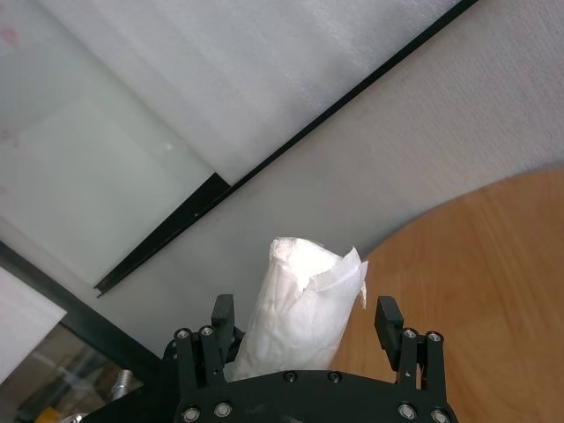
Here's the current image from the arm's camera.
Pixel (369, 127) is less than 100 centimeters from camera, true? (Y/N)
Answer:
Y
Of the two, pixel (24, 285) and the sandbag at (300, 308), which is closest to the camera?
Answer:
sandbag at (300, 308)
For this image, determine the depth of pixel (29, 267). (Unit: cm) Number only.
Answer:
201.5
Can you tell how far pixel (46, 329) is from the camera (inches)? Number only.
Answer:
80.2
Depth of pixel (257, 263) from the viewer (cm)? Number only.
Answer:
95.0
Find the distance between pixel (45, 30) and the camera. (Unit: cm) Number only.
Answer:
69.6
